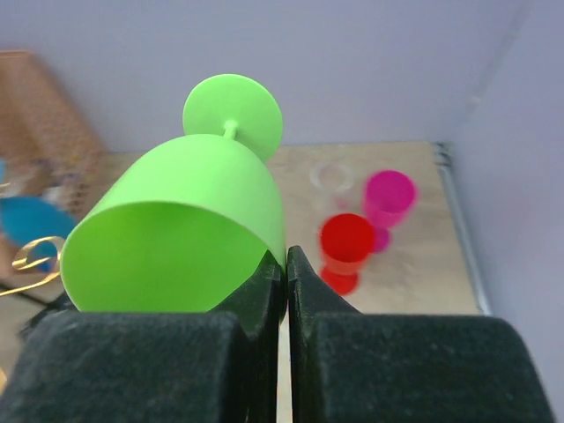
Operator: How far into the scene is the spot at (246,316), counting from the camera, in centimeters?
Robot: 7.7
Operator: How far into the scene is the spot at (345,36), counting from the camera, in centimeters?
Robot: 58.4
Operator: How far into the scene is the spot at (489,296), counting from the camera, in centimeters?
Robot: 63.7
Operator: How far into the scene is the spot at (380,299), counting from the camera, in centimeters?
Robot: 62.8
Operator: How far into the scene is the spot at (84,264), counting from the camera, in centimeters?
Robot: 12.8
